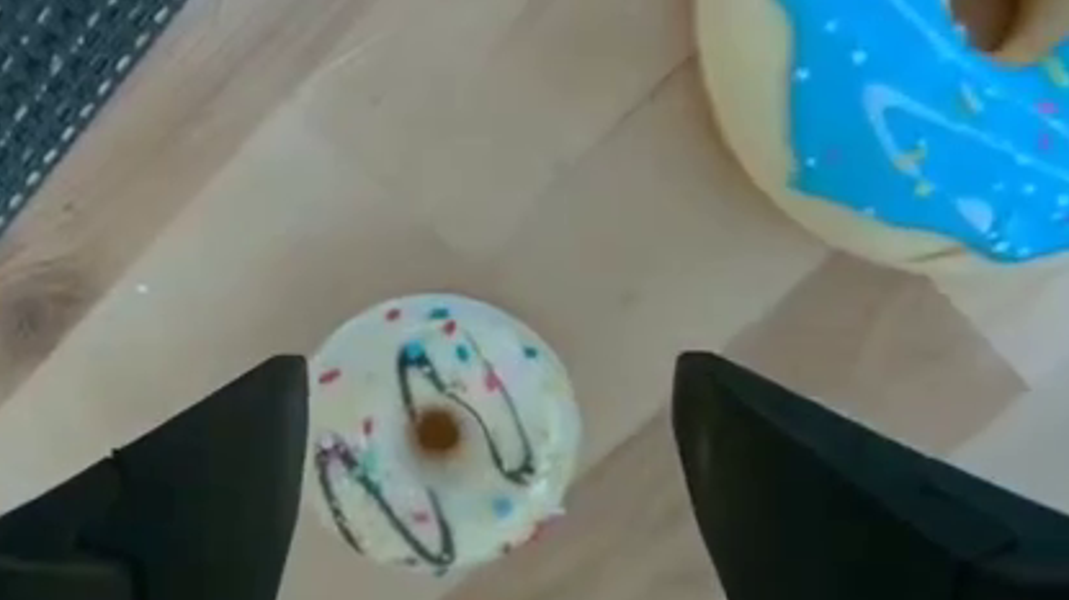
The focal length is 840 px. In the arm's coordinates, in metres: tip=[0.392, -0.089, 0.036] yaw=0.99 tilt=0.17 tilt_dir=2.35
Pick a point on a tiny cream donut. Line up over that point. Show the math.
Tiny cream donut: pixel (446, 418)
Spot straight below the gripper: (480, 346)
Gap right in the image ~ -0.005 m
Gap up in the image ~ -0.013 m
Image right, in the arm's axes = (cos(yaw), sin(yaw)) = (cos(0.99), sin(0.99)) = (0.549, 0.836)
Image up, in the arm's axes = (-sin(yaw), cos(yaw)) = (-0.836, 0.549)
Move = gap right * image right + gap up * image up = -0.005 * (0.549, 0.836) + (-0.013) * (-0.836, 0.549) = (0.008, -0.011) m
New position = tip + move = (0.392, -0.089) + (0.008, -0.011) = (0.400, -0.100) m
Distance to move = sqrt(0.008**2 + (-0.011)**2) = 0.014 m
Lined up to begin with (within 0.02 m)? 0.014 < 0.02, so yes
